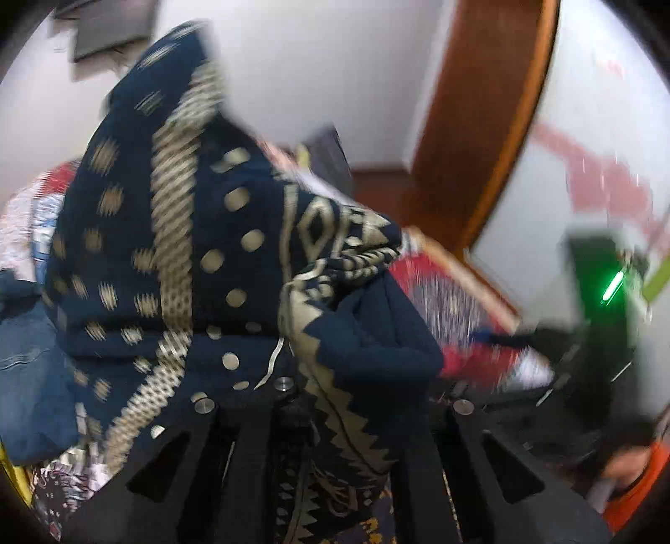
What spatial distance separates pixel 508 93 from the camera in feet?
3.38

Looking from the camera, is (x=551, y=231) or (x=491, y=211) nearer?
(x=551, y=231)

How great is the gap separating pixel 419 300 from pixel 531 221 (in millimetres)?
972

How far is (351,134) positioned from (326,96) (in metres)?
0.35

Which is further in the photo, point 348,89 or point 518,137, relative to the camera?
point 348,89

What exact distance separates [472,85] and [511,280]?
1.33 metres

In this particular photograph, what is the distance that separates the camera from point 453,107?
142.2 centimetres

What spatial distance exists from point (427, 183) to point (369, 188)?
21.72 inches

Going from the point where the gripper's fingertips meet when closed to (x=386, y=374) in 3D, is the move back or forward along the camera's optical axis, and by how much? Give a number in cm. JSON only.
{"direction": "back", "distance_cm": 8.0}

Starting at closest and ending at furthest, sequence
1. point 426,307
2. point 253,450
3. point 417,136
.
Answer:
point 253,450 < point 426,307 < point 417,136

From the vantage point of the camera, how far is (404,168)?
201.6 cm

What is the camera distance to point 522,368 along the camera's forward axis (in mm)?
210

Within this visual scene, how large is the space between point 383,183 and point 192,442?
192.7 centimetres

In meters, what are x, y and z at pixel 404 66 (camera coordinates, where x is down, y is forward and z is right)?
(-1.407, 1.297, 0.482)

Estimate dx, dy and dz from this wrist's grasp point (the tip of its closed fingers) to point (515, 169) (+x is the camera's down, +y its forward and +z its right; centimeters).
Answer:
(-46.7, 69.8, 77.2)

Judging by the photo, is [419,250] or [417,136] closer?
[419,250]

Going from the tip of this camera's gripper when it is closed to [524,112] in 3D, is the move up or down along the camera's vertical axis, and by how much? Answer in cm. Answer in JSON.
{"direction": "up", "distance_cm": 63.1}

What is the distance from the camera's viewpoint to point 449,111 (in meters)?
1.46

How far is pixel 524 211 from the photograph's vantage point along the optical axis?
85.4 cm

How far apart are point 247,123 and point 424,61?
54.68 inches

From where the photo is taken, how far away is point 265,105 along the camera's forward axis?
41.98 inches

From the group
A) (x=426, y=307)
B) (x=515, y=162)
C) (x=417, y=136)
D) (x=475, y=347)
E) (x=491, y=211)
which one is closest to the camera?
(x=475, y=347)

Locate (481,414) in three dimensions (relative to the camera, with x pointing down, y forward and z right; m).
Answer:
(0.045, 0.061, 0.046)

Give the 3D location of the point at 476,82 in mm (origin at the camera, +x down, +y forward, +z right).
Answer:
(-1273, 1174, 960)

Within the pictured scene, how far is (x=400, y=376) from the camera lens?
51 millimetres

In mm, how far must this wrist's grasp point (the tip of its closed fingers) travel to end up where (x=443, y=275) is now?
233

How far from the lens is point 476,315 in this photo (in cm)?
26.4
